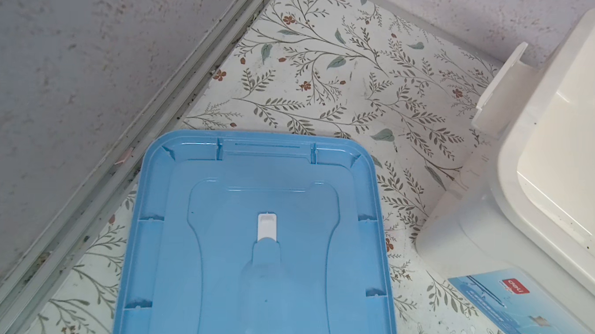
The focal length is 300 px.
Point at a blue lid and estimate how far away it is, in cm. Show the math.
Location: (212, 261)
Endpoints: (117, 299), (392, 299)
Apparent span = 392 - 117 = 275 px
Actual span: about 25.1 cm
Distance from the camera = focal length * actual span / apparent span = 300 * 25.1 / 275 = 27.4 cm
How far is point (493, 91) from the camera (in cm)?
23.0
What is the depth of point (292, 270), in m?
0.296
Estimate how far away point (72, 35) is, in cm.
26.2
